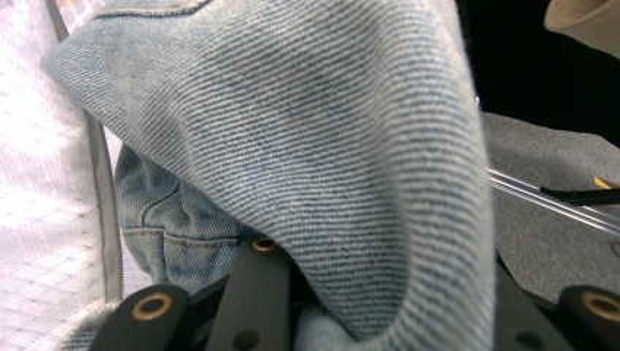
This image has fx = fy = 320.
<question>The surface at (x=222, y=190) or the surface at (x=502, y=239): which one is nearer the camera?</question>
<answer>the surface at (x=222, y=190)</answer>
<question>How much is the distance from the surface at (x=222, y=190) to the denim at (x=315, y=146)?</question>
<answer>approx. 25 millimetres</answer>
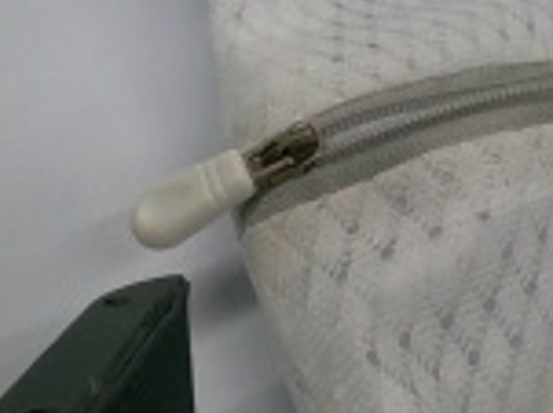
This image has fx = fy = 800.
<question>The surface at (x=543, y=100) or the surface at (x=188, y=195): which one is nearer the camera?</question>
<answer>the surface at (x=188, y=195)</answer>
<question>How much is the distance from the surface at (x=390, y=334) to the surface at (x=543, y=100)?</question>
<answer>approx. 60 millimetres</answer>
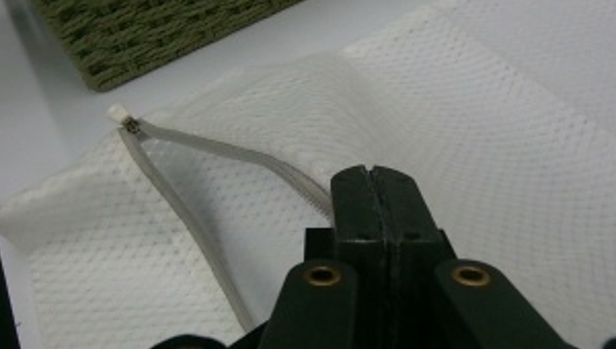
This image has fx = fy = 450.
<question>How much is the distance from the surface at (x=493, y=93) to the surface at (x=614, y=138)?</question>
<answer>approx. 70 millimetres</answer>
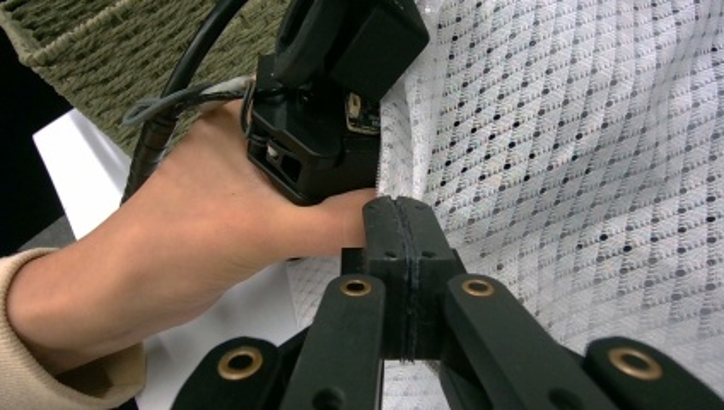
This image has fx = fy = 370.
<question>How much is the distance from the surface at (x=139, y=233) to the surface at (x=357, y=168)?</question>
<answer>approx. 85 millimetres</answer>
